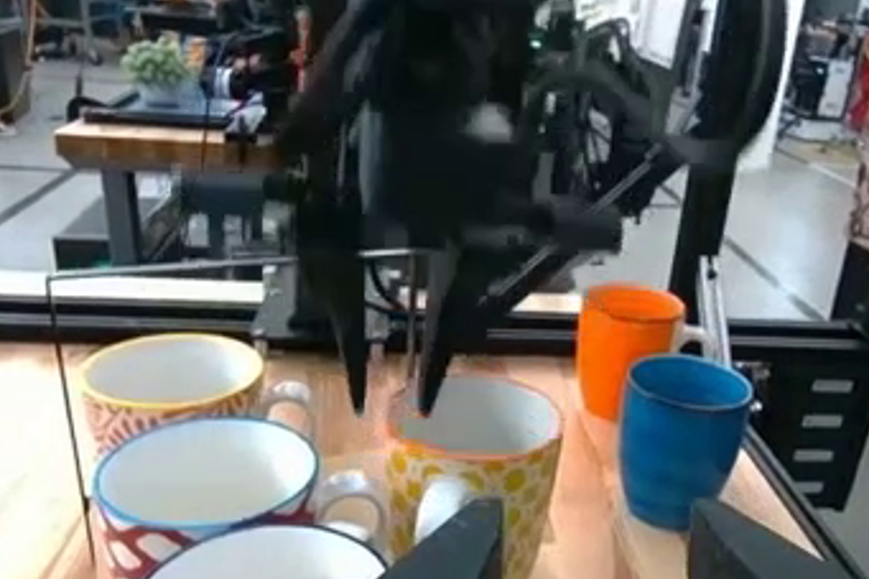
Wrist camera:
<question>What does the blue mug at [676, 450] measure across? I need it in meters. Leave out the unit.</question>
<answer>0.079</answer>
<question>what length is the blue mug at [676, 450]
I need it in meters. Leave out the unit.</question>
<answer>0.123</answer>
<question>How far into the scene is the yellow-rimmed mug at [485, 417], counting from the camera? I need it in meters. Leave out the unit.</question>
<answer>0.476</answer>
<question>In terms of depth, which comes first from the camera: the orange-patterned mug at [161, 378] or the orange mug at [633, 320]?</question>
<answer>orange-patterned mug</answer>
